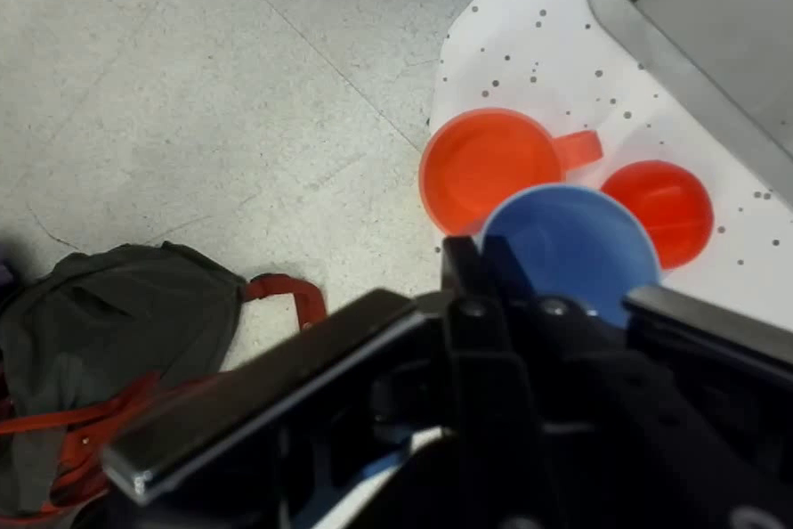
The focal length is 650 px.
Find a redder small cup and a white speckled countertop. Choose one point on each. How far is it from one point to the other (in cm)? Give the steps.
Redder small cup: pixel (663, 214), depth ≈ 26.5 cm
White speckled countertop: pixel (792, 270), depth ≈ 29.0 cm
Gap in the image plane ≈ 7.3 cm
Depth gap = 29.0 - 26.5 = 2.5 cm
Total distance = sqrt(gap in the image plane^2 + depth gap^2) = sqrt(7.3^2 + 2.5^2) = 7.7 cm
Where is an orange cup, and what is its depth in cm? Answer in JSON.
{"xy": [481, 165], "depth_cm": 27.5}
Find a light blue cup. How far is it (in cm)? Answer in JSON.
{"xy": [578, 235], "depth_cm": 19.6}
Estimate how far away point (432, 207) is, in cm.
27.4
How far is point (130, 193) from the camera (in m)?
0.933
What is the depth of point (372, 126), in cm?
85.3
